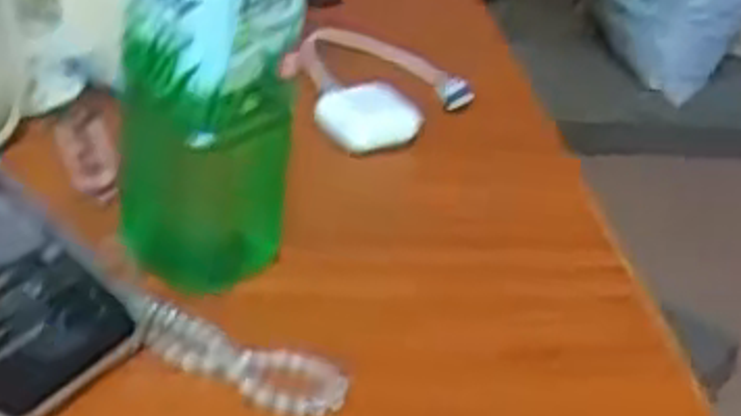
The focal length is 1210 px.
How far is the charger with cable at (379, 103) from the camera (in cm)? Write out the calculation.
Edges: (308, 32), (463, 108)
Physical size: about 9.4 cm
Size in pixels = sqrt((463 - 308)^2 + (108 - 32)^2) = 173 px
Depth = focal length * physical size / size in pixels = 1210 * 9.4 / 173 = 65.7 cm
